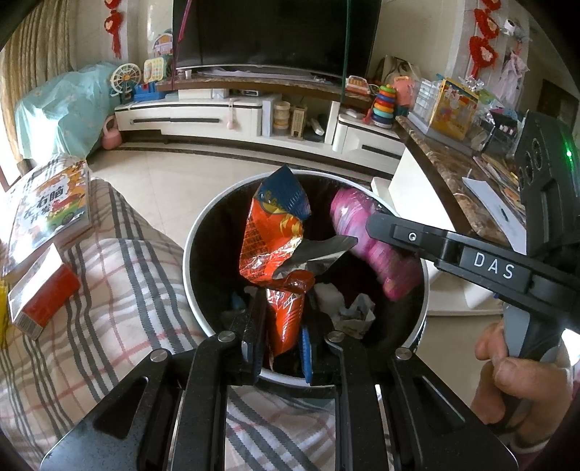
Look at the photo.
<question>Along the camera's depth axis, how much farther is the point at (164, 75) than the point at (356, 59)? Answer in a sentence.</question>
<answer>Taking the point at (356, 59) as the reference, the point at (164, 75) is farther away by 0.207 m.</answer>
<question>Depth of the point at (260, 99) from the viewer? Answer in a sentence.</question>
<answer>The point at (260, 99) lies at roughly 1.063 m from the camera.</answer>
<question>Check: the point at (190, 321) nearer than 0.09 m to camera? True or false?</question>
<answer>false</answer>
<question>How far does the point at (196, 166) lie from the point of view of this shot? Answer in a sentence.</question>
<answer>Looking through the camera, the point at (196, 166) is about 1.155 m away.</answer>
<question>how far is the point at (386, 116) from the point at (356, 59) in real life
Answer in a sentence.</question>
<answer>From the point at (356, 59) to the point at (386, 116) it is 0.360 m.</answer>
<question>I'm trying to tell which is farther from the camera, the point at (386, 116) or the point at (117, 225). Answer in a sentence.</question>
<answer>Comparing how far the point at (386, 116) and the point at (117, 225) are from the camera, the farther is the point at (386, 116).</answer>
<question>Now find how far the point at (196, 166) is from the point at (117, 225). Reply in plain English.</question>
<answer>Straight-line distance, the point at (117, 225) to the point at (196, 166): 1.075 m.</answer>
